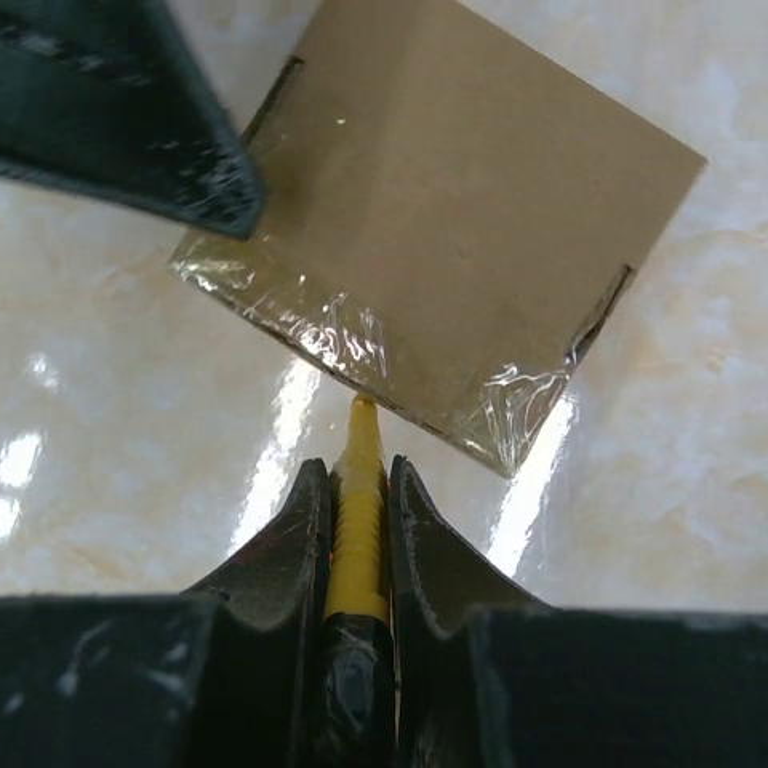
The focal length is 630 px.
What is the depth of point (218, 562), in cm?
23.7
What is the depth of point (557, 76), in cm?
16.5
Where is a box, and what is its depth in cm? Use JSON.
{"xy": [468, 207], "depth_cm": 16.7}
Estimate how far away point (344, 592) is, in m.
0.092
